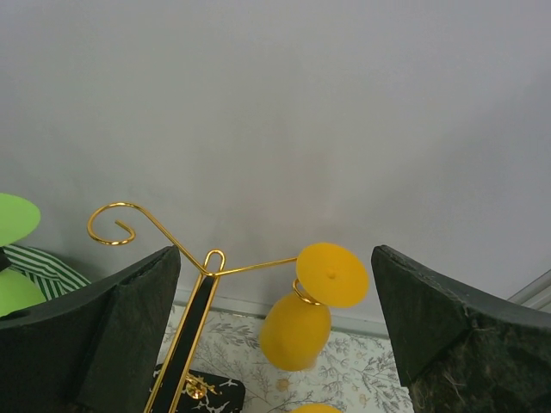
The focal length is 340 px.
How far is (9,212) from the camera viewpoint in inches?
11.01

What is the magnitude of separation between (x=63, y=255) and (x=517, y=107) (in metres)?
0.651

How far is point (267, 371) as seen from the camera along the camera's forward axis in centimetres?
52.8

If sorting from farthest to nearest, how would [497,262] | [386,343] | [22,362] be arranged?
[386,343], [497,262], [22,362]

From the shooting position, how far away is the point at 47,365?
0.065 metres

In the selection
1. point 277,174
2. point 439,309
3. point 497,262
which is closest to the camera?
point 439,309

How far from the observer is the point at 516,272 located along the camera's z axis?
49.1cm

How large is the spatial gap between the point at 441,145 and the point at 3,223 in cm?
40.3

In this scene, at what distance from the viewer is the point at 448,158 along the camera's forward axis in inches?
13.94

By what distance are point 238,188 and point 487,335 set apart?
35.6 cm

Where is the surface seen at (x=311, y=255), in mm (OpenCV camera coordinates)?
(33, 46, 340)

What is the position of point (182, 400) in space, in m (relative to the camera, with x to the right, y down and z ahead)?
(-0.132, 0.263, 0.462)

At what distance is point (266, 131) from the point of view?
0.346 meters

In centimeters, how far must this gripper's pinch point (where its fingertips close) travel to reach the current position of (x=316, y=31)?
20.8

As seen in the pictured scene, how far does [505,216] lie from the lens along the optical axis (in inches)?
16.07

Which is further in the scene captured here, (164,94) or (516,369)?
(164,94)

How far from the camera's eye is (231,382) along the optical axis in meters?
0.488

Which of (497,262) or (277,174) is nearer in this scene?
(277,174)

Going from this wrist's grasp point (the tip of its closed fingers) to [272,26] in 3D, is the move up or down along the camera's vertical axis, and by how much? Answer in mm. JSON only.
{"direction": "up", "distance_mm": 169}

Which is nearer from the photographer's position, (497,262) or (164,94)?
(164,94)

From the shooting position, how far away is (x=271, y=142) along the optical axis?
35.6 centimetres

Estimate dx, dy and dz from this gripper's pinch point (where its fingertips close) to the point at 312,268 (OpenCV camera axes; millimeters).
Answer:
(33, 39, 181)

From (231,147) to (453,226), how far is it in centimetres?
29.6

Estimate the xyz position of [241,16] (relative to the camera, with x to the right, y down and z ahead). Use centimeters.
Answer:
(-3.0, -15.6, 26.9)

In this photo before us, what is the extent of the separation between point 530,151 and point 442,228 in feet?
0.436

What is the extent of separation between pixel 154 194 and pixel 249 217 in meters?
0.124

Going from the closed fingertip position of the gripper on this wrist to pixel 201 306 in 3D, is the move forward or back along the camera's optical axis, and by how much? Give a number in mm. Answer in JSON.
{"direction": "forward", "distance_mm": 142}
